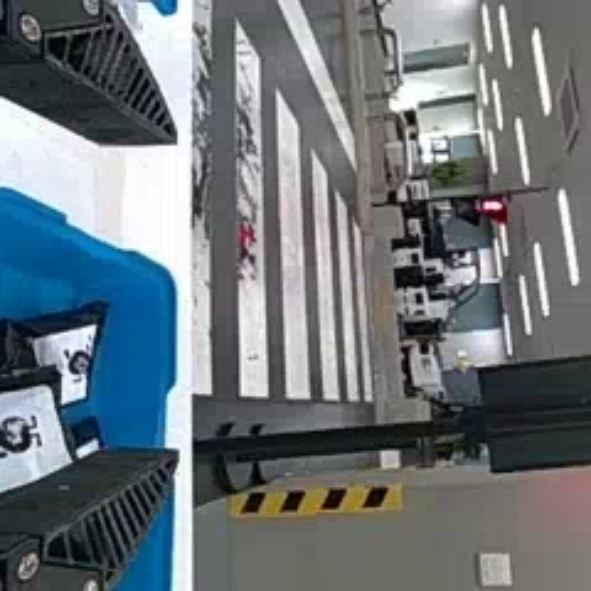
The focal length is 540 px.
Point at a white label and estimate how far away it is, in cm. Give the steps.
Pixel: (65, 348)
Endpoints: (62, 332), (79, 399)
Span in pixels = sqrt((79 - 62)^2 + (399 - 332)^2) = 69 px
Actual span: about 5.6 cm
Distance from the camera = focal length * actual span / span in pixels = 540 * 5.6 / 69 = 43.8 cm
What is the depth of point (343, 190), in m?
6.108
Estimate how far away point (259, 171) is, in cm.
335.3
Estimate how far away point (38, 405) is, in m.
0.368
